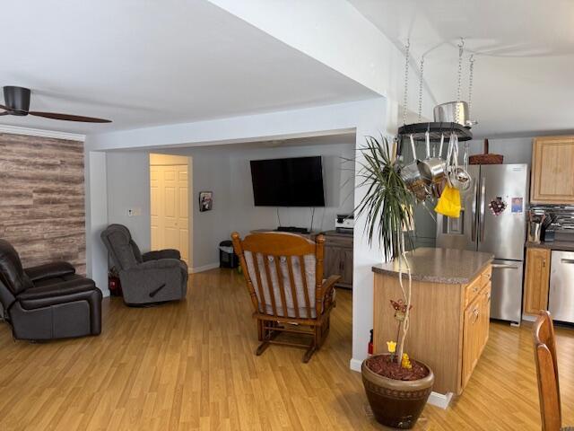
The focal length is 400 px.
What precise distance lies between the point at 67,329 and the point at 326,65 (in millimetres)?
3358

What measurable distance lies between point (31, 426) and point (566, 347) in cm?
440

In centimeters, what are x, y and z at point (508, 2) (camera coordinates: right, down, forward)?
(114, -109, 205)

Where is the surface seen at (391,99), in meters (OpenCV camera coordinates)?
(0.78, -0.87, 3.01)

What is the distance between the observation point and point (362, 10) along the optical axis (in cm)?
232

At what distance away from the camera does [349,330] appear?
4.16 meters

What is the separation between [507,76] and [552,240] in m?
2.30

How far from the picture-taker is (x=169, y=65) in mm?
2273

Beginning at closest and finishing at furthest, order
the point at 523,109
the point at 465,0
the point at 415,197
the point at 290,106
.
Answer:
the point at 465,0
the point at 415,197
the point at 290,106
the point at 523,109

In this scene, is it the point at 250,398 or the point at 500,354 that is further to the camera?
the point at 500,354

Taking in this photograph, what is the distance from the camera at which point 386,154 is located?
9.30 ft

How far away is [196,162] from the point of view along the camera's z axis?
6.85m

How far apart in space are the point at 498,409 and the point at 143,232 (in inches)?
195

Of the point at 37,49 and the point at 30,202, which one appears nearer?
the point at 37,49

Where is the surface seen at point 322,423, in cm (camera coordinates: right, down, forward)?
(22, 130, 252)

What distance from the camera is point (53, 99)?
3100 mm

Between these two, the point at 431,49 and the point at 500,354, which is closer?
the point at 431,49

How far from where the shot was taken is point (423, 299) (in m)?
2.75

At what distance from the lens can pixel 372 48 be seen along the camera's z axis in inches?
103

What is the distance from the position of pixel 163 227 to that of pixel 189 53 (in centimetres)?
558

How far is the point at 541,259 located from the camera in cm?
437

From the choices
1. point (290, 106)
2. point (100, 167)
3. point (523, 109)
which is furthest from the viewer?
point (100, 167)

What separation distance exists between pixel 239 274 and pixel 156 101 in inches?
159
